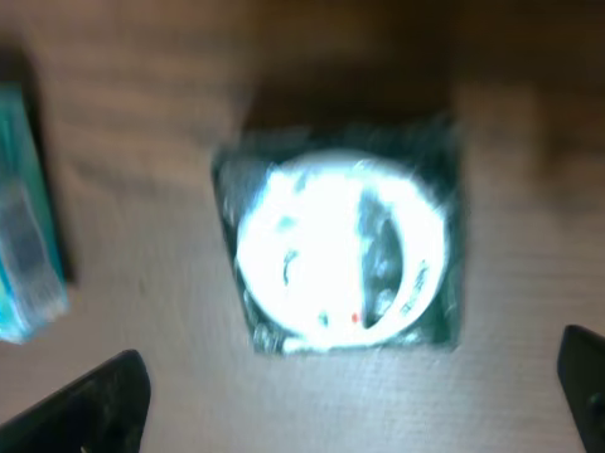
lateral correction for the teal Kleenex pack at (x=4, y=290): left
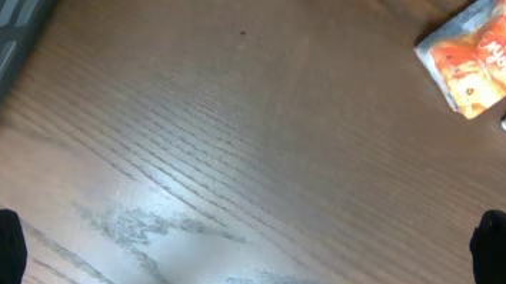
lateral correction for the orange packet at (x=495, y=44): right
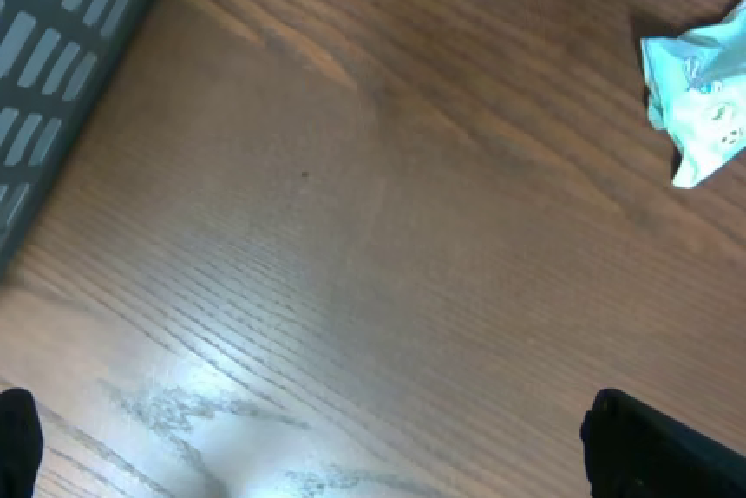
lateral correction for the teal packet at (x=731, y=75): right
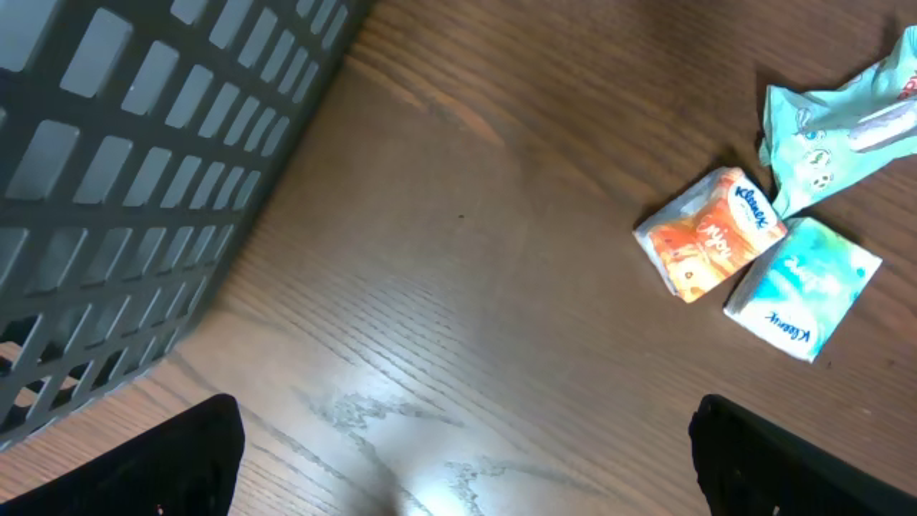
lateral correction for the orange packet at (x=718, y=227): right
